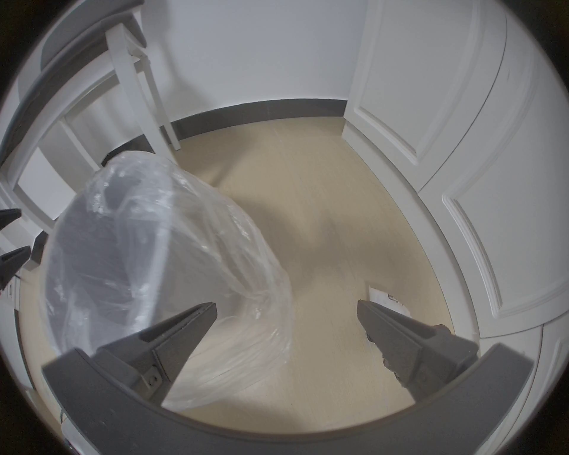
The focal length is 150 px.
Point <207, 168> closer than point <277, 368>? Yes or no? Answer: no
what is distance of point <198, 135> to the camera
Answer in millimeters. No need to be exact. Answer: ~564 mm
camera distance: point <330, 338> less than point <175, 152>? Yes or no? Answer: yes
Depth check: which is nearer the camera, point <304, 321> or point <320, 184>? Answer: point <304, 321>
